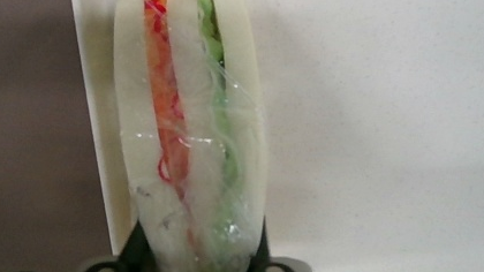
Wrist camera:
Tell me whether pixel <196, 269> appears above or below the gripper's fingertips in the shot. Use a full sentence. Pixel <196, 269> appears below the gripper's fingertips in the shot.
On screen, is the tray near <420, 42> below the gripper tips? No.
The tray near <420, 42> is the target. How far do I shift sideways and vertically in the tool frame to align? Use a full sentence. The sideways and vertical offset from the gripper's axis to the tray near <420, 42> is 8.9 cm right and 6.9 cm up.
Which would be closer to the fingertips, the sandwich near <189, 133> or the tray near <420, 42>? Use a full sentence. Of the two candidates, the sandwich near <189, 133> and the tray near <420, 42>, the one nearest the TCP is the sandwich.
